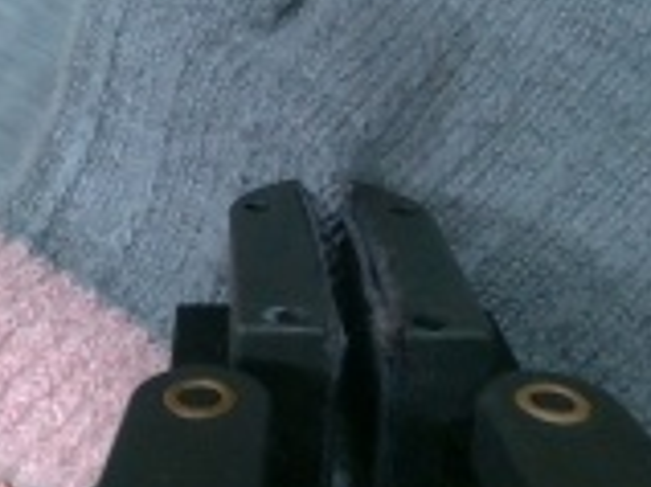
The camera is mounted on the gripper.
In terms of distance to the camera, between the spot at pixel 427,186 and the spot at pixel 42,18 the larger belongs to the spot at pixel 42,18.
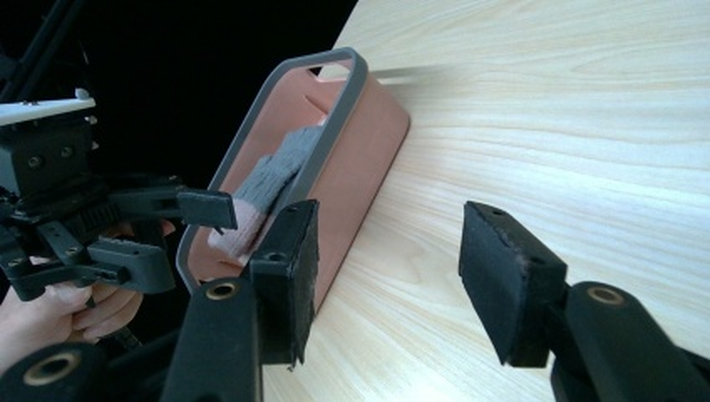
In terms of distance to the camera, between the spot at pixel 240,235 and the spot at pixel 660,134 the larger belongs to the spot at pixel 240,235.
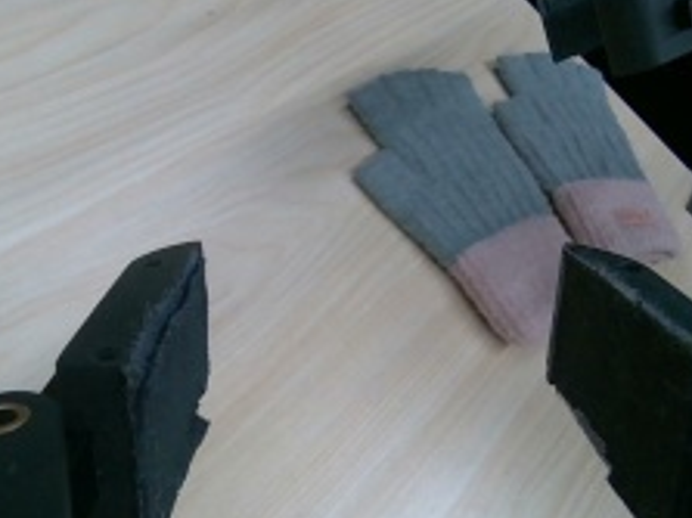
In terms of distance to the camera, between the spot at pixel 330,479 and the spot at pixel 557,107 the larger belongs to the spot at pixel 557,107.
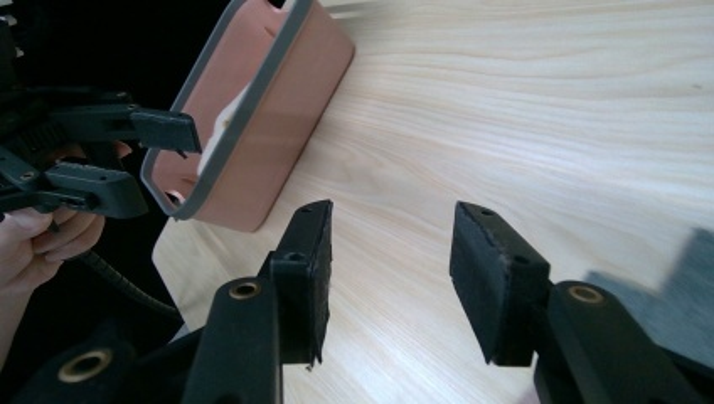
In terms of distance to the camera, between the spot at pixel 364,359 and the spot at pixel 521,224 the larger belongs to the spot at pixel 364,359.
